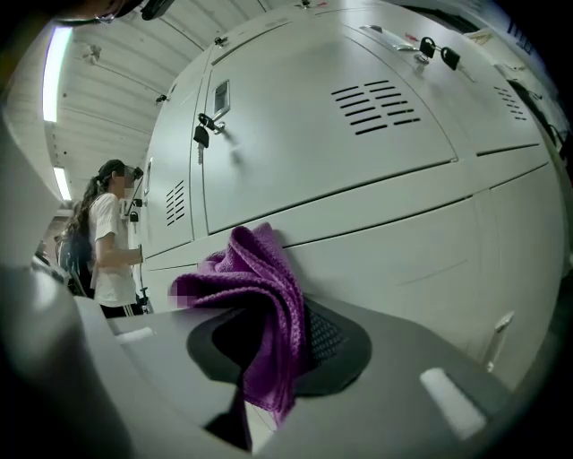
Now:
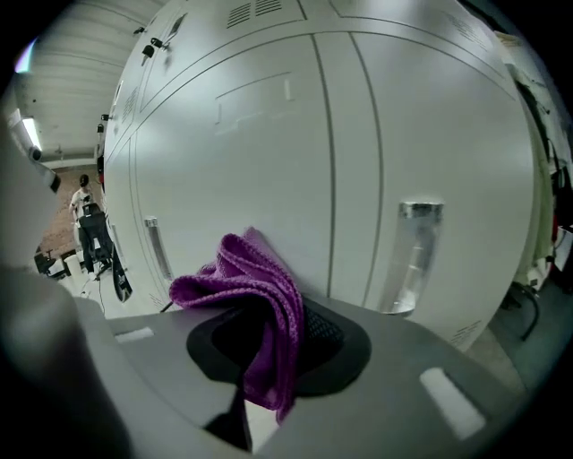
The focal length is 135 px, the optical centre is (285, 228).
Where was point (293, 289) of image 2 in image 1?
on the gripper
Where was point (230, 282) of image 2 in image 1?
on the gripper
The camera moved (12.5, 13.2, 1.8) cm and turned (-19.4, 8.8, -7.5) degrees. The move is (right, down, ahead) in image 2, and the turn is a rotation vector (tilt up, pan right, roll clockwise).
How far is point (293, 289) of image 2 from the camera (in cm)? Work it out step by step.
Same point in image 1: it moves with the camera, so can't triangulate
Depth ≈ 8.5 cm
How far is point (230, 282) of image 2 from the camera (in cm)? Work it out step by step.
Same point in image 1: it moves with the camera, so can't triangulate
Depth ≈ 7.9 cm
